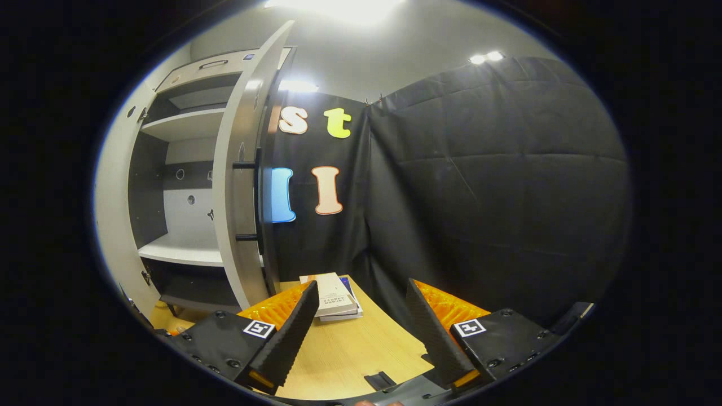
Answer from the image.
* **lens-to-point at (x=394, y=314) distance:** 33.9 inches.
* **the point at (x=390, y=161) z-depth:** 38.0 inches.
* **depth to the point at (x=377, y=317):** 22.9 inches.
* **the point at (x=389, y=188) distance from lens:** 38.4 inches.
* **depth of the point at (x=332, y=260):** 39.6 inches.
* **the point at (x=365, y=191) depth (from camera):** 43.9 inches.
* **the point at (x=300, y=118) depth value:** 36.1 inches.
